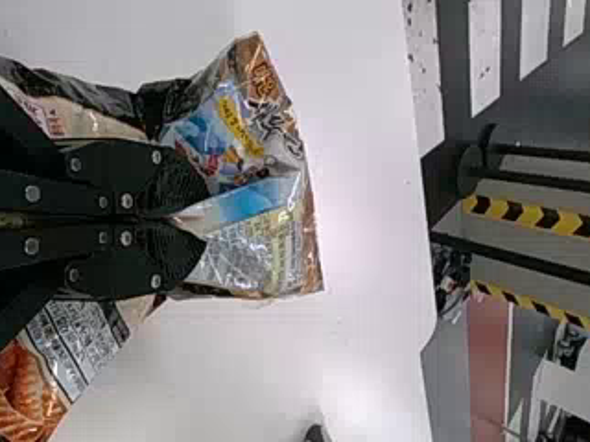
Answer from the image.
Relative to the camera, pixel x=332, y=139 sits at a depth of 0.419 m.
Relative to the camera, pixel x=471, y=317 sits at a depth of 2.999 m.
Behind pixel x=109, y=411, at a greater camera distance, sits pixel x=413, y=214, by 0.242 m.
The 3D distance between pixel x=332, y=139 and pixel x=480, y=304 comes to 2.868 m.
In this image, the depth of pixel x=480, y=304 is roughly 2.855 m.
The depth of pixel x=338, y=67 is 0.401 m.
